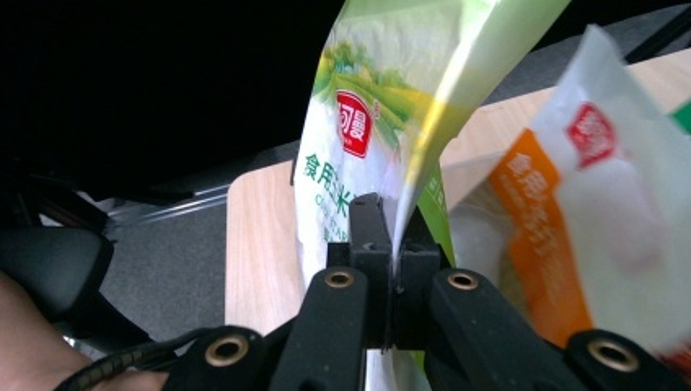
> How far does the camera sit from the bag seen at (367, 123)? Use centimeters.
12.8 centimeters.
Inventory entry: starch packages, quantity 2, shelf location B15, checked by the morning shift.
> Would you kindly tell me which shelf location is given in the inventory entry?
Shelf B15
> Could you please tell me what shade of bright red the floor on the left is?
The floor on the left is actually grey, not bright red.
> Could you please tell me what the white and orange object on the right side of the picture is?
It is a plastic package with Chinese writing on it.
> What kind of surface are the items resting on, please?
A light wood-coloured tabletop
